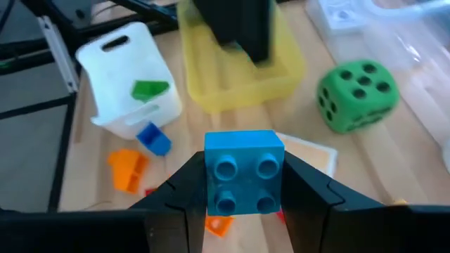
Tap the orange block located at 127,161 on its right side, camera view. Does the orange block located at 127,161 end up farther or closer, relative to the green die located at 358,94?
=> Farther.
Is the orange block located at 127,161 closer to the left or right edge of the photo?
=> Left.
Starting a slow downward pan at the top of the picture, which would a viewer see before the other: the green die located at 358,94 or the orange block located at 127,161?
=> The green die.
